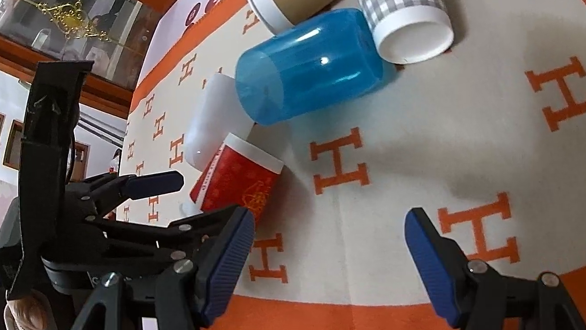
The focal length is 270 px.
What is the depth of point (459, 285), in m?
0.069
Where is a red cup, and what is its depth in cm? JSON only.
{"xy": [235, 181], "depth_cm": 18.9}
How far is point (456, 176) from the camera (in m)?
0.155
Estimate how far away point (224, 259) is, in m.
0.083
